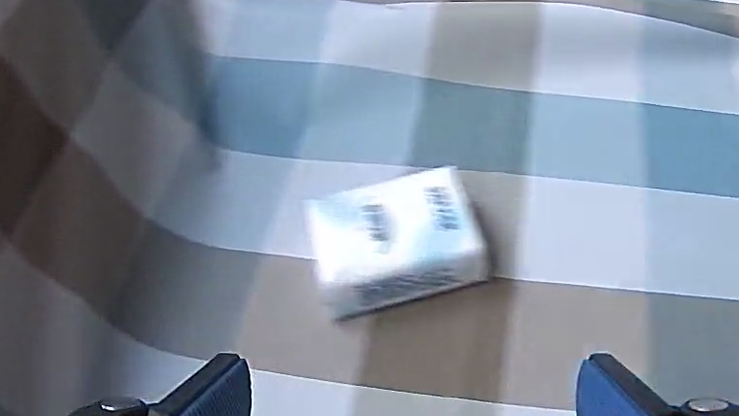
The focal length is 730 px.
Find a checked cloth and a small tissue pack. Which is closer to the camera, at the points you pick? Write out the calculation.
Checked cloth: at (510, 72), depth ~ 40.4 cm
Small tissue pack: at (400, 239), depth ~ 31.0 cm
Comparison: 31.0 < 40.4
Answer: small tissue pack
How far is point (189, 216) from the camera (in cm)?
35.7
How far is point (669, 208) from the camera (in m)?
0.345
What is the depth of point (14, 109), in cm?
27.8
